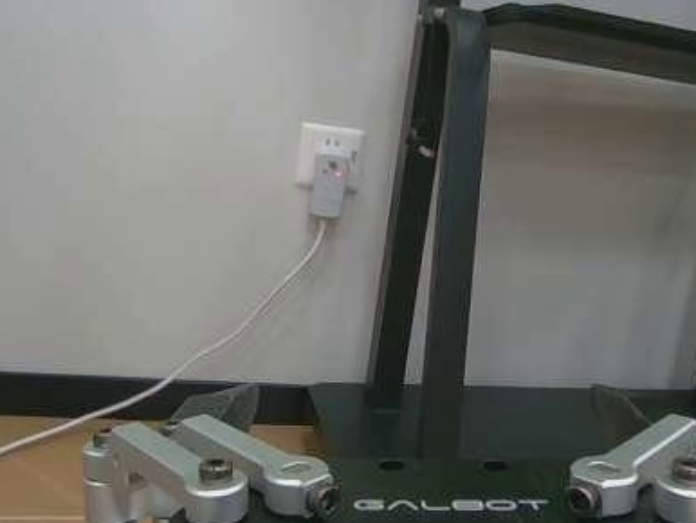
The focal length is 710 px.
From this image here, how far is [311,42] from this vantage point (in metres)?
0.922

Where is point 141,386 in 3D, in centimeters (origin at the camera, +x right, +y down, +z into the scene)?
(-28.0, 17.1, 98.8)

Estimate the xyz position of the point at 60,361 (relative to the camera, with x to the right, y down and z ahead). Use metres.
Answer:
(-0.382, 0.133, 0.969)

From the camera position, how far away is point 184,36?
896mm

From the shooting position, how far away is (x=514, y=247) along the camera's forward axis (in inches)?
40.89

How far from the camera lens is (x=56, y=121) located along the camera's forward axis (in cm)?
89.7

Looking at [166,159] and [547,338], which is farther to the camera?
[547,338]

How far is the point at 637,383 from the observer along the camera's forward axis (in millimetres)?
1129

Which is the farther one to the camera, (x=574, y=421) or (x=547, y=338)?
(x=547, y=338)

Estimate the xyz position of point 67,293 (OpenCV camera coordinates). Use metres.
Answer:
(-0.366, 0.041, 0.950)

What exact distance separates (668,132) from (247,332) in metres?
0.689

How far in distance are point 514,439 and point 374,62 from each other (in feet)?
1.723

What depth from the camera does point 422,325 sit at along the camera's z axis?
3.397 feet

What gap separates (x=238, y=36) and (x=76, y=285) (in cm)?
38.8

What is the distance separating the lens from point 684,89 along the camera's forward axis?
1020 mm

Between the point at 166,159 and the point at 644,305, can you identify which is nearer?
the point at 166,159

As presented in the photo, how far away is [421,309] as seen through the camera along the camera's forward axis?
3.384ft

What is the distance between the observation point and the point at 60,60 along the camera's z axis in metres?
0.880

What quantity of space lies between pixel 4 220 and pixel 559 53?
0.729 m

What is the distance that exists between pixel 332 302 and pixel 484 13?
46.1 cm

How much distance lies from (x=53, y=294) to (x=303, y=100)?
415 mm
